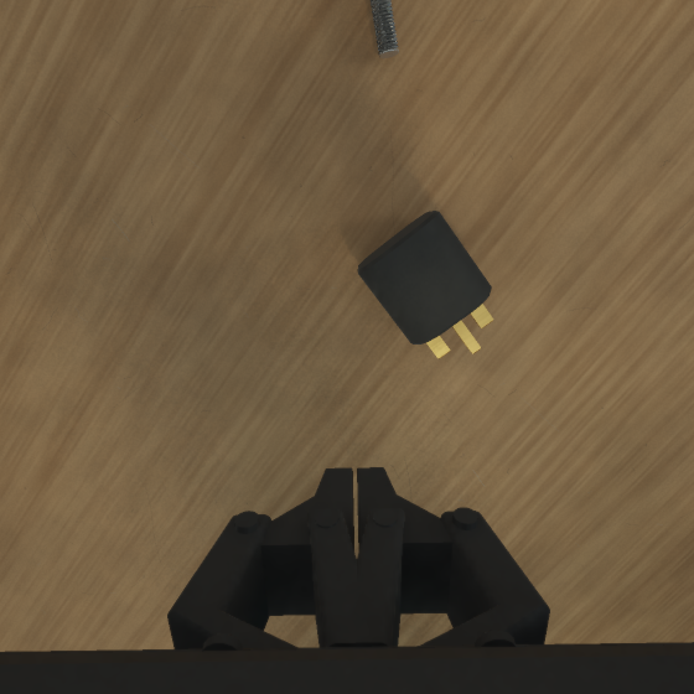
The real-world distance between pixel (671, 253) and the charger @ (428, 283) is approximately 12 centimeters.
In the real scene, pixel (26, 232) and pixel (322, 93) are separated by 14 centimeters, point to point.
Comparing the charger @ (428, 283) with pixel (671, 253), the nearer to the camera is the charger @ (428, 283).
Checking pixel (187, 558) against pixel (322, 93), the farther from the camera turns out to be pixel (187, 558).
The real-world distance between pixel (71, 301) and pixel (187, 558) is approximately 14 centimeters.
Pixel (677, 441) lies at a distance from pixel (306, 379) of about 18 centimeters.
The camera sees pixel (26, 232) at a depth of 21 centimeters.
